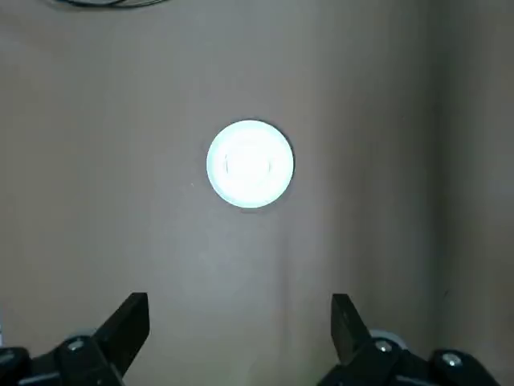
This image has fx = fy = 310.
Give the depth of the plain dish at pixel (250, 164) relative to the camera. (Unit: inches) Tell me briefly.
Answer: In camera coordinates, the plain dish at pixel (250, 164) has a depth of 26.8 in.
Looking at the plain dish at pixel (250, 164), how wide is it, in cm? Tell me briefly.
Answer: Width-wise, the plain dish at pixel (250, 164) comes in at 18.8 cm.
